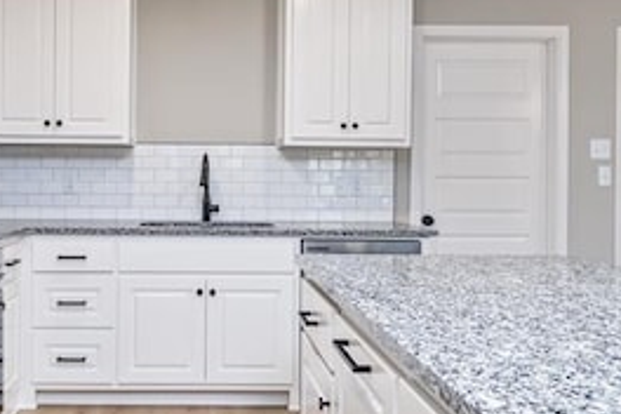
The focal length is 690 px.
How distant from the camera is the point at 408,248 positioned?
351 centimetres

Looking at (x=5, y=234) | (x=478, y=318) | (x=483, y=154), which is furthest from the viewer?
(x=483, y=154)

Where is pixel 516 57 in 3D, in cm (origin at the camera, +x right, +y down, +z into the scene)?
(119, -90, 431)

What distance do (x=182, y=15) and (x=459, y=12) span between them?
5.35ft

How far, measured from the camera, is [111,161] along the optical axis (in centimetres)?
387

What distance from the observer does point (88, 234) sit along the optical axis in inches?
129

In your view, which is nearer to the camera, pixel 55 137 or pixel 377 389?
pixel 377 389

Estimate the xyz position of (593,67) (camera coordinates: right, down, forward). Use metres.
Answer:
(1.63, -0.83, 4.34)

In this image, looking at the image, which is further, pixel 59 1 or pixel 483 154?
pixel 483 154

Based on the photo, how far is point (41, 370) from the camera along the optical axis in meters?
3.28

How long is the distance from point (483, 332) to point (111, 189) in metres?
3.08

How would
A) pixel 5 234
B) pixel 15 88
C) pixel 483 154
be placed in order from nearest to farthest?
pixel 5 234 < pixel 15 88 < pixel 483 154

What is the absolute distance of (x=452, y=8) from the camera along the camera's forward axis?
165 inches

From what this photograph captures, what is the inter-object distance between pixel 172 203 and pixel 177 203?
0.03 m

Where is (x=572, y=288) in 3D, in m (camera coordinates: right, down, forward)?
(0.57, 0.18, 1.65)

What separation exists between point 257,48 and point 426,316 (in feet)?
9.84

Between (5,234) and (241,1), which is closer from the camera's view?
(5,234)

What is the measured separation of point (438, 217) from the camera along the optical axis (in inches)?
167

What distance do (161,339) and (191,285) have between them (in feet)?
1.00

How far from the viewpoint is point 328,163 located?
4.08 metres

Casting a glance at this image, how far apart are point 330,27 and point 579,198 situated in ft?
6.02

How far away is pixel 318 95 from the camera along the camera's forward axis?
12.1ft

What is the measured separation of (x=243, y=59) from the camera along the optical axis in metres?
4.01
